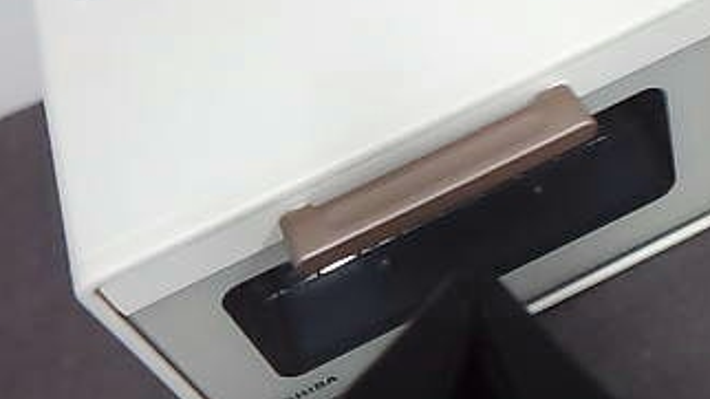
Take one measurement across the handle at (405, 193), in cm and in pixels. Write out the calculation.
Real size ~ 13.3 cm
Endpoints: (288, 249), (585, 108)
Size in pixels = sqrt((585 - 288)**2 + (249 - 108)**2) = 329 px
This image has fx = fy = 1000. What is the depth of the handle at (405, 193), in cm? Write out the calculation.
Distance from the camera = focal length * real size / size in pixels = 1000 * 13.3 / 329 = 40.4 cm
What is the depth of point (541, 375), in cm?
10.0
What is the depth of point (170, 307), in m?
0.424
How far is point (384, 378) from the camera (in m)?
0.101
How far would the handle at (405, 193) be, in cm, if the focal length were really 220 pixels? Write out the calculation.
Distance from the camera = focal length * real size / size in pixels = 220 * 13.3 / 329 = 8.9 cm
